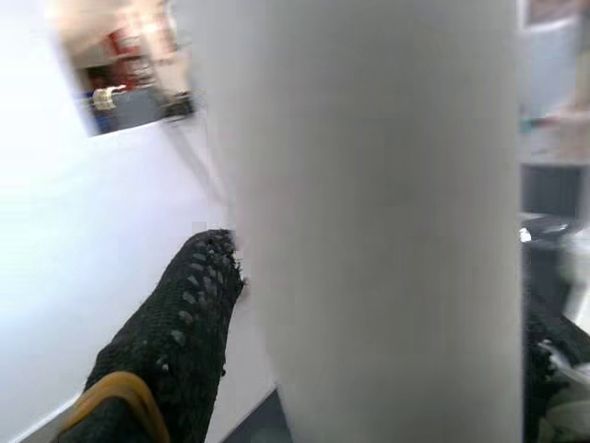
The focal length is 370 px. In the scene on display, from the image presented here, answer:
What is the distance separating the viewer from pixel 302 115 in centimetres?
5.3

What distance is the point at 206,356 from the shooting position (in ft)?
0.210

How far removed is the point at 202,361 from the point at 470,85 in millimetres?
59

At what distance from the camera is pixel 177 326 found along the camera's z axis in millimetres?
62

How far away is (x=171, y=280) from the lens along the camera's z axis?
0.236ft

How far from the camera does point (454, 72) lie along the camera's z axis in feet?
0.164

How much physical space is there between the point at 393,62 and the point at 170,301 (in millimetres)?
52

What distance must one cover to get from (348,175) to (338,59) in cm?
1.6

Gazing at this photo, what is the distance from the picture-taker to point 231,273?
0.254 feet

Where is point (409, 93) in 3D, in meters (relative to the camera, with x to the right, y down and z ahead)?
(0.015, -0.016, 0.050)

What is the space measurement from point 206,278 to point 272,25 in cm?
4.5

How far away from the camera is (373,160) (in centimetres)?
5.2

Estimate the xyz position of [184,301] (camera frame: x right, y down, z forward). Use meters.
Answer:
(-0.020, 0.015, 0.065)

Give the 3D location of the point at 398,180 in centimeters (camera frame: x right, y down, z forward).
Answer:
(1.4, -0.5, 5.3)

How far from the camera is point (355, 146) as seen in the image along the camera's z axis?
0.171ft

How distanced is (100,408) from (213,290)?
0.083 ft

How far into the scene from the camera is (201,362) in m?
0.062
